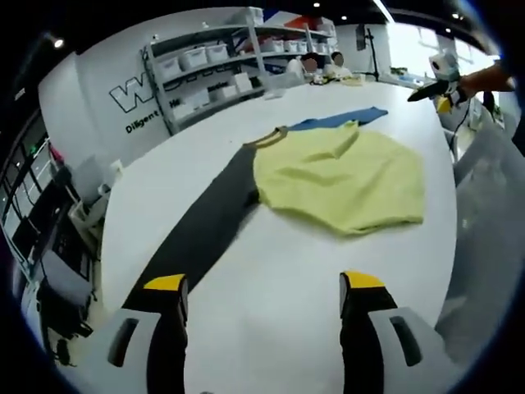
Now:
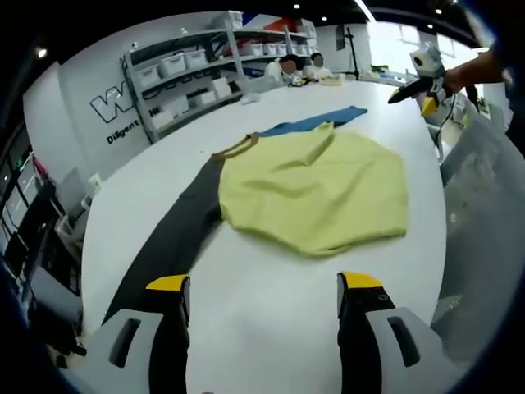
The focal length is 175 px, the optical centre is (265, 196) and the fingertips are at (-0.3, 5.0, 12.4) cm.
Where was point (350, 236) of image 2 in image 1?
[376, 220]
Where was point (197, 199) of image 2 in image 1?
[231, 183]
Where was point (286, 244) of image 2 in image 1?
[321, 223]
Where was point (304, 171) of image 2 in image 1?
[333, 163]
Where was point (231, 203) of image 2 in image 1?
[268, 187]
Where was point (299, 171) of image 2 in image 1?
[329, 163]
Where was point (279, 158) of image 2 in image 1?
[309, 150]
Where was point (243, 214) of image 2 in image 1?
[280, 197]
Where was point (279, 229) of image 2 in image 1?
[314, 211]
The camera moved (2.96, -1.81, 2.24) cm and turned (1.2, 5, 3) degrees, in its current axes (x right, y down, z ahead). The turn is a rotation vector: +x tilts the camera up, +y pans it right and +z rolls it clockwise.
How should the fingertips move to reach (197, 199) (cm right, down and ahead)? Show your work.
In image 1: (231, 183)
Lens distortion: too large to triangulate
Depth by eye ≈ 29.6 cm
Right of the camera ≈ -12.3 cm
Down from the camera ≈ 0.4 cm
From the fingertips = (right, down, depth) − fingertips = (-12.3, 0.4, 29.6) − (-0.3, 5.0, 12.4) = (-12.0, -4.6, 17.2) cm
Would closing now pinch that exact spot? no
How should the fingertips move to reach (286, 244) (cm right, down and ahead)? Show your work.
In image 1: (321, 223)
Lens distortion: too large to triangulate
Depth by eye ≈ 18.5 cm
Right of the camera = (x − centre x) × depth ÷ focal length = (286 − 265) × 18.5 ÷ 175 = 2.2 cm
Down from the camera = (y − centre y) × depth ÷ focal length = (244 − 196) × 18.5 ÷ 175 = 5.1 cm
From the fingertips = (right, down, depth) − fingertips = (2.2, 5.1, 18.5) − (-0.3, 5.0, 12.4) = (2.5, 0.1, 6.1) cm
Would closing now pinch that exact spot? no
